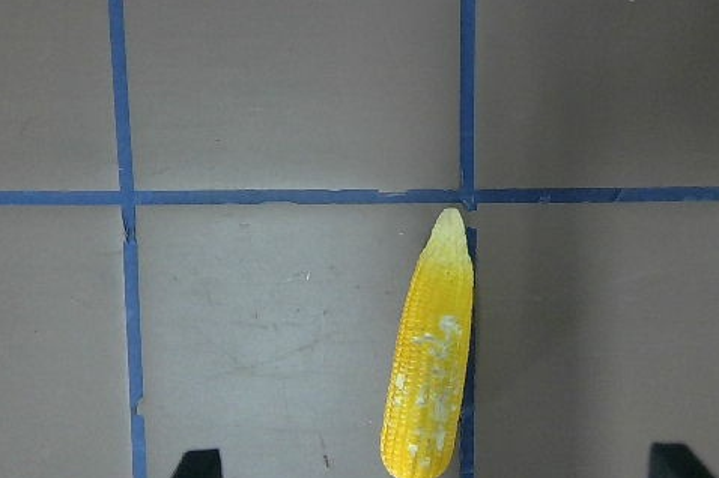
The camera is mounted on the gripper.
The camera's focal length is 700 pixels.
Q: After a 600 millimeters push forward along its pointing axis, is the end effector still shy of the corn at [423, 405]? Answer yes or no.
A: No.
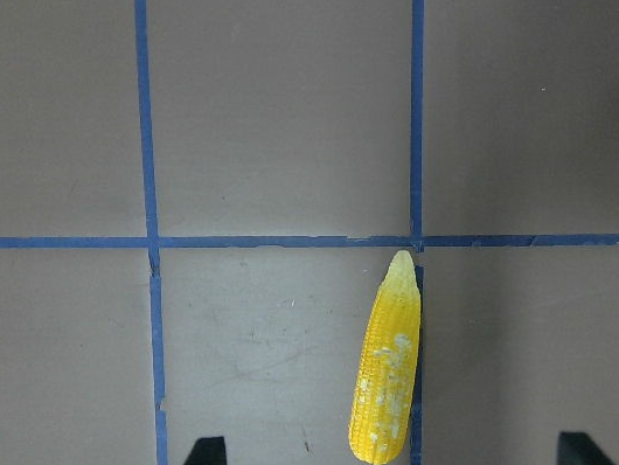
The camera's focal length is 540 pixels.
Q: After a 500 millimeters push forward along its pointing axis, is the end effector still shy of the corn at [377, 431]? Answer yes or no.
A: No.
